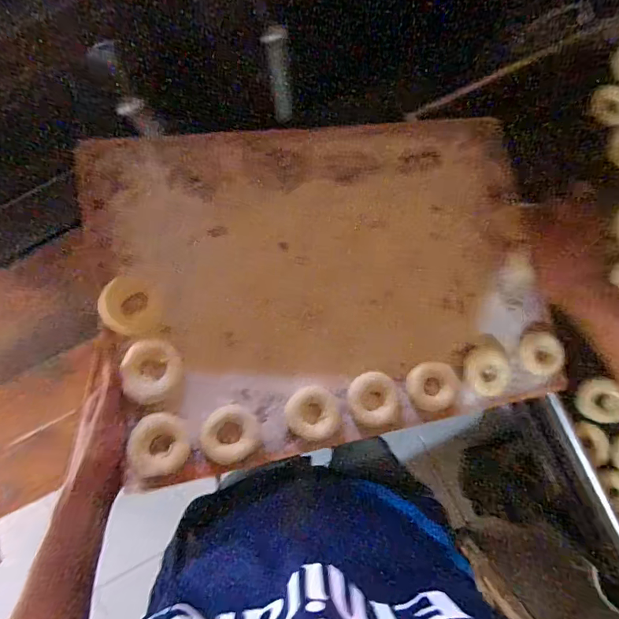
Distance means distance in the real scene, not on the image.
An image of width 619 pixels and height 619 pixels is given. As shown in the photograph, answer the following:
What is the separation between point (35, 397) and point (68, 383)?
0.237 feet

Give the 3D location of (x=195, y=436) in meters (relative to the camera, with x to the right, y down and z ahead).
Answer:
(-0.133, 0.149, 0.523)

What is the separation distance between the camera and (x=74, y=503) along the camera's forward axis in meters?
0.464

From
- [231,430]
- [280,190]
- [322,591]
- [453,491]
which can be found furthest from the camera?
[453,491]

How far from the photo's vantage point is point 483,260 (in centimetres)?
63.3

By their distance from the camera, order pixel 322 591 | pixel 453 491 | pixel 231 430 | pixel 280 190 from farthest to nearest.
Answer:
1. pixel 453 491
2. pixel 280 190
3. pixel 231 430
4. pixel 322 591

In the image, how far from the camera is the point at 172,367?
1.731ft

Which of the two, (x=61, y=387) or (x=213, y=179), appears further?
(x=61, y=387)

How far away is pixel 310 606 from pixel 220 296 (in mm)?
366

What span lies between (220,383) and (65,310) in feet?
1.929

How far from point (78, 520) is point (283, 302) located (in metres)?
0.331

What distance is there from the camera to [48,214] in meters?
0.856

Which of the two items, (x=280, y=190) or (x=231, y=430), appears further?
(x=280, y=190)

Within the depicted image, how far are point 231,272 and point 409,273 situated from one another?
9.54 inches

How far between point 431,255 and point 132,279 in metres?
0.392

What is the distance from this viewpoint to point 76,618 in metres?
0.444

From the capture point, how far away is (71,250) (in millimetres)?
941

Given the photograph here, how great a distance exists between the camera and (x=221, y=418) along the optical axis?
0.530 meters

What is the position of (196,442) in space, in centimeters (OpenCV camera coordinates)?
(-13.2, 15.6, 52.1)

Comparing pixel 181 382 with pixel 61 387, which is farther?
pixel 61 387

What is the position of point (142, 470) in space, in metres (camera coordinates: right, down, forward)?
(-0.189, 0.182, 0.504)

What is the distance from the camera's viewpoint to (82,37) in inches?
19.57

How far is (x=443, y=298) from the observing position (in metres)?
0.620
